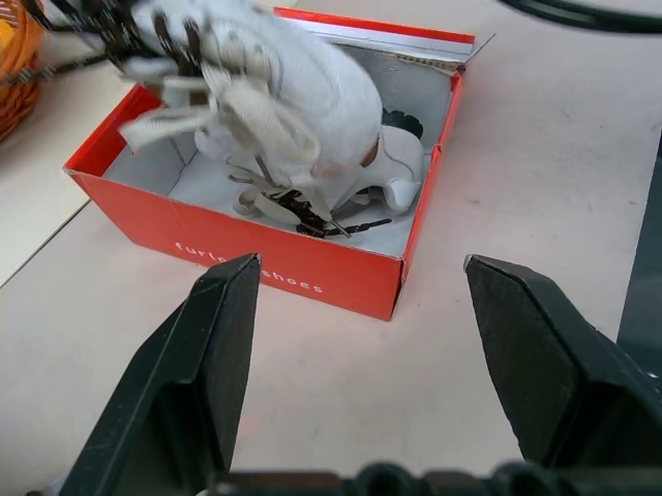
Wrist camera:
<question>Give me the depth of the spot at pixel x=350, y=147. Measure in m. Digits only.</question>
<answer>0.203</answer>
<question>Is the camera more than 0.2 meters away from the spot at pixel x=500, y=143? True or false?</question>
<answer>True</answer>
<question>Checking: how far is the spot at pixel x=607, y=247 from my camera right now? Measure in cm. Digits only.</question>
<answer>27.5</answer>
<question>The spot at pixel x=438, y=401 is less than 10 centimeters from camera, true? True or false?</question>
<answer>False</answer>
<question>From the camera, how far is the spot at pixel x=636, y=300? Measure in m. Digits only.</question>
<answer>0.248</answer>
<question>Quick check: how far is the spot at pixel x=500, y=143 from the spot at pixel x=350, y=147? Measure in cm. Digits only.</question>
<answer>18.6</answer>
